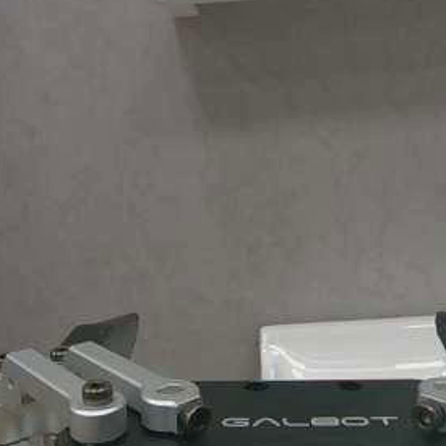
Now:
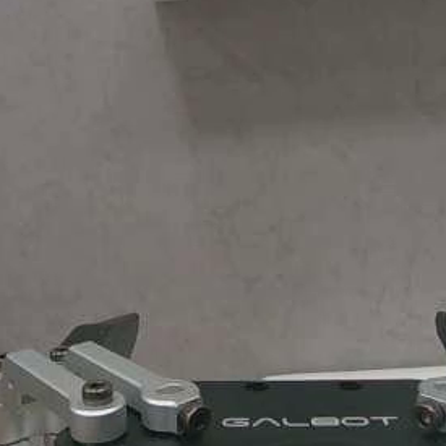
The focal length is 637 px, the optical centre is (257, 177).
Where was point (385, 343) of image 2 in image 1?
[362, 298]
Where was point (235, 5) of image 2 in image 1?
[239, 21]
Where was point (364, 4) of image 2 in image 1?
[344, 20]
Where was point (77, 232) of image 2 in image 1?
[108, 207]
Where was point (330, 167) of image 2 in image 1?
[316, 154]
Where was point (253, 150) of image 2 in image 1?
[254, 139]
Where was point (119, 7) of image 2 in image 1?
[144, 22]
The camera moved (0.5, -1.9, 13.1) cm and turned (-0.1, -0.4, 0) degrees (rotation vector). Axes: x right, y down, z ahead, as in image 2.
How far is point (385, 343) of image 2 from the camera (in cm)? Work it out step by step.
Same point in image 1: (362, 298)
Lens distortion: small
With the camera's turn undone = (362, 298) rotated by (0.1, 0.4, 0) degrees = (367, 297)
Disparity in y = 297 - 343 = -46 px
Pixels from centre = 297 - 177 = 120 px
Depth = (focal length * move down - pixels from centre * move ahead) / disparity = (637 * (-1.9) - 120 * 13.1) / (-46) = (-1210.3 - 1572) / (-46) = -2782.3 / (-46) = 60.5 cm
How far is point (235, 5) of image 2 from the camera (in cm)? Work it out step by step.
Same point in image 1: (239, 21)
Lens distortion: small
With the camera's turn undone = (239, 21) rotated by (0.1, 0.4, 0) degrees = (243, 20)
Disparity in y = 20 - 5 = 15 px
Pixels from centre = 20 - 177 = -157 px
Depth = (focal length * move down - pixels from centre * move ahead) / disparity = (637 * (-1.9) - (-157) * 13.1) / 15 = (-1210.3 - (-2056.7)) / 15 = 846.4 / 15 = 56.4 cm
